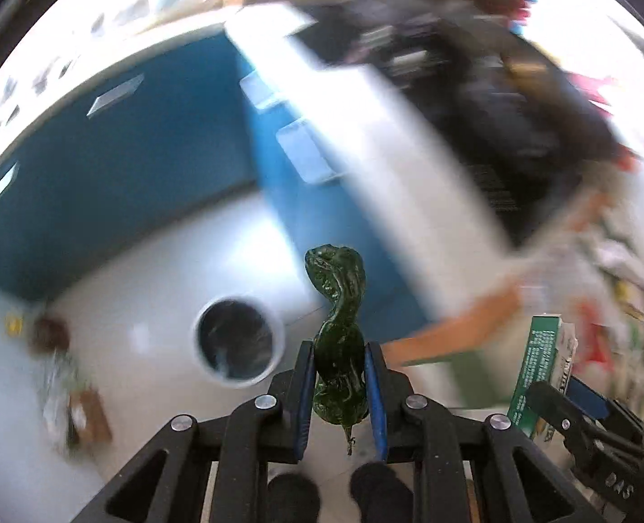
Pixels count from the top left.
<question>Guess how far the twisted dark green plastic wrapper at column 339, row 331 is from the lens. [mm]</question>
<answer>130 millimetres</answer>
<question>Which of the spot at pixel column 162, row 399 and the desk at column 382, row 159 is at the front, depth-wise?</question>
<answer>the desk at column 382, row 159</answer>
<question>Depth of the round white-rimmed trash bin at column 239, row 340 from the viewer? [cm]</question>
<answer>80.5 centimetres</answer>
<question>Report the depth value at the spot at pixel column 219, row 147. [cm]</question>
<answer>80.4 centimetres</answer>
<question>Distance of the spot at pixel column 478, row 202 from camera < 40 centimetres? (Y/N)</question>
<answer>Y</answer>
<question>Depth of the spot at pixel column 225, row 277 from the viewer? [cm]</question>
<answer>97.7 centimetres</answer>
